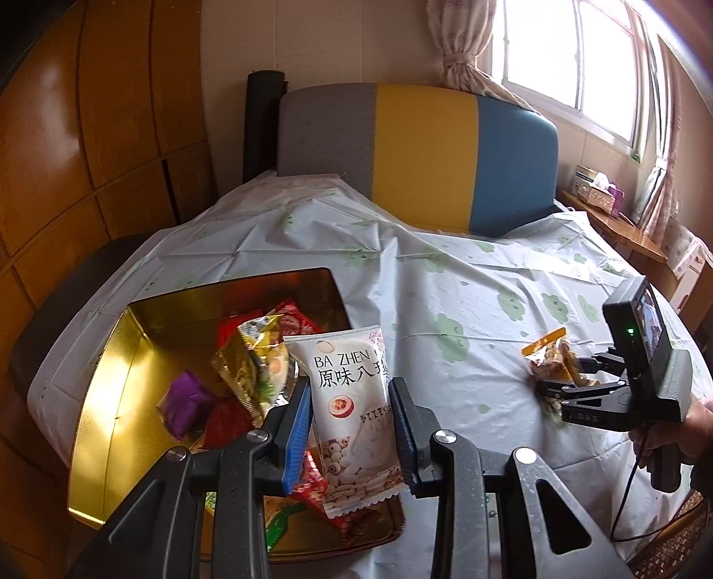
Work out how far point (220, 121) is from the camera's viewpoint.
1.038 m.

Which is nearer in depth, point (363, 267) or point (541, 169)?
Point (363, 267).

What's the length of the vector from point (363, 267) to point (172, 435)?
0.321 m.

